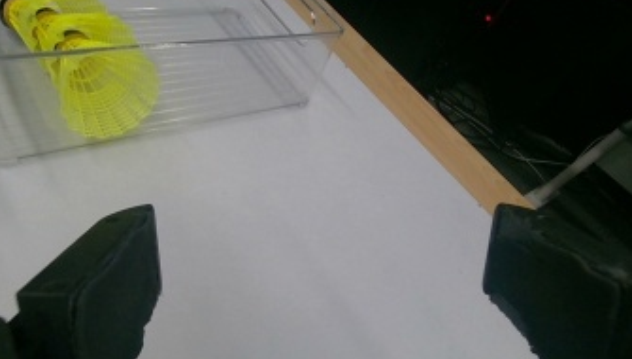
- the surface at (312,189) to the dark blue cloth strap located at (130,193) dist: not visible
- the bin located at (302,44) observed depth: 12.2 inches
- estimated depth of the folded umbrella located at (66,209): no folded umbrella in view
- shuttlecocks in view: yes
